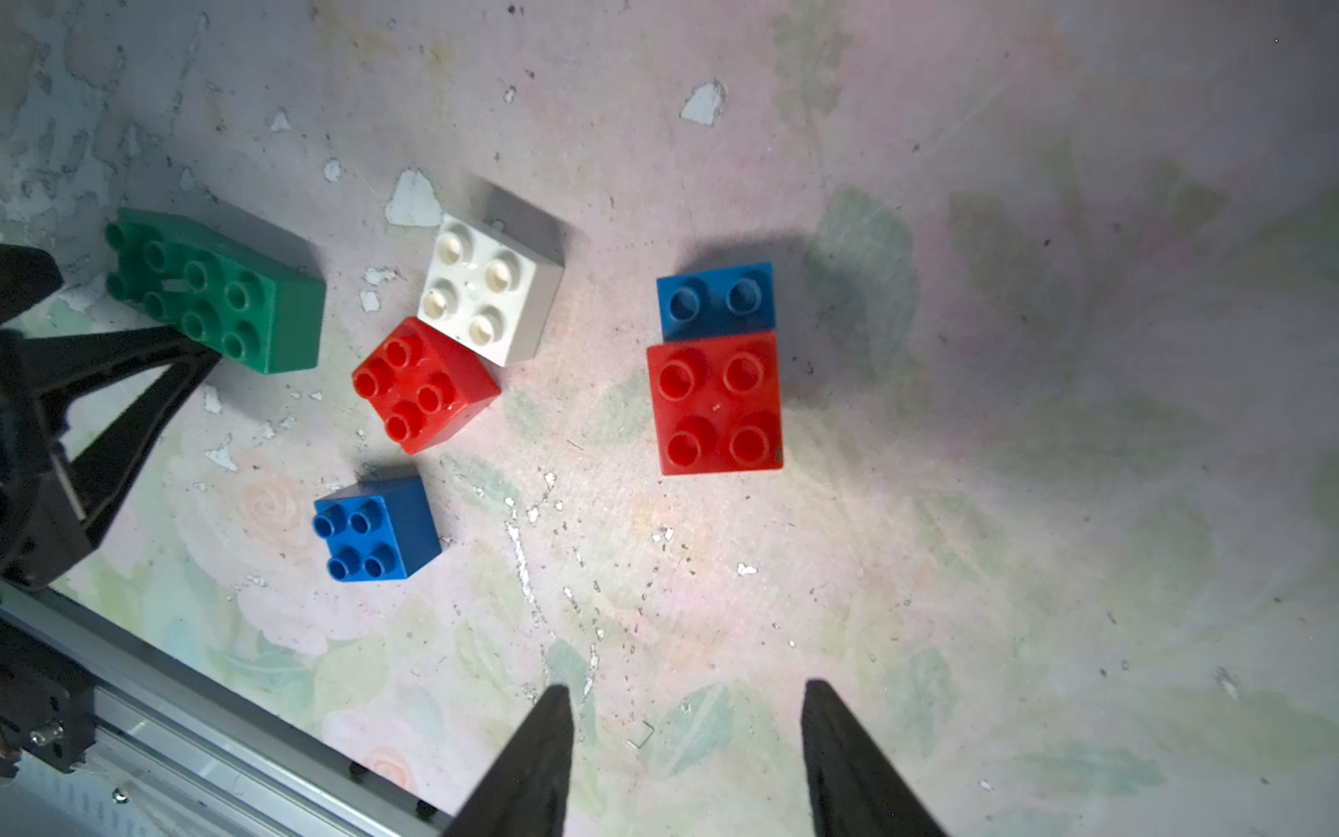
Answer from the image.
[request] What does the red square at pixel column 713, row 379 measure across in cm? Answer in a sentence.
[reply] In reality, the red square at pixel column 713, row 379 is 3.1 centimeters wide.
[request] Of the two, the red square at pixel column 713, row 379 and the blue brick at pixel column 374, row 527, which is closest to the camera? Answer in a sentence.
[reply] Looking at the red square at pixel column 713, row 379 and the blue brick at pixel column 374, row 527, the camera sits closer to the red square.
